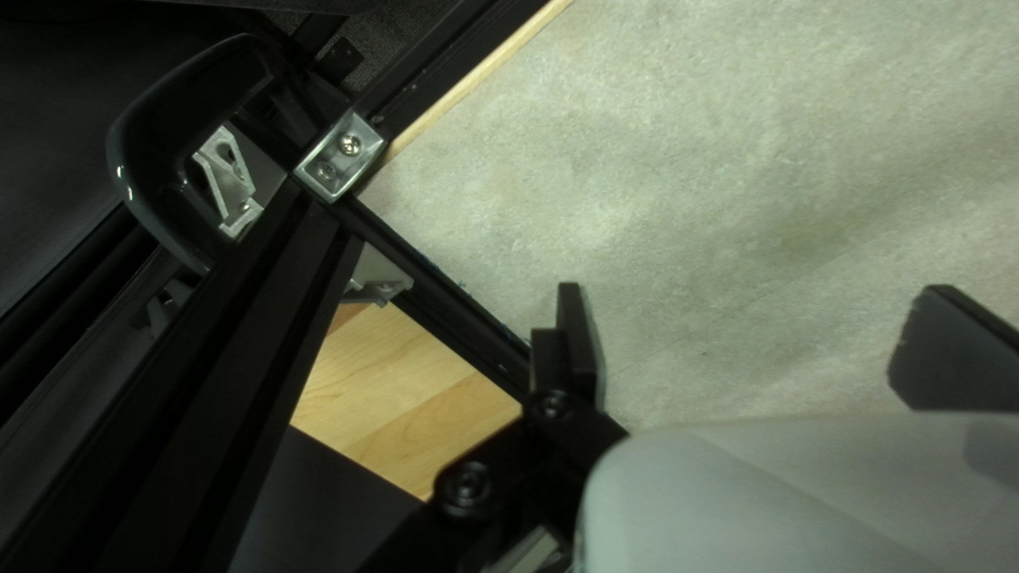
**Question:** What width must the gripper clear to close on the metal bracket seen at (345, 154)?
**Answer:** 2.0 cm

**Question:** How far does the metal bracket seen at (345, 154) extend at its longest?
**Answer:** 3.4 cm

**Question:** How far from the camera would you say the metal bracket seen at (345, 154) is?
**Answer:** 23.1 cm

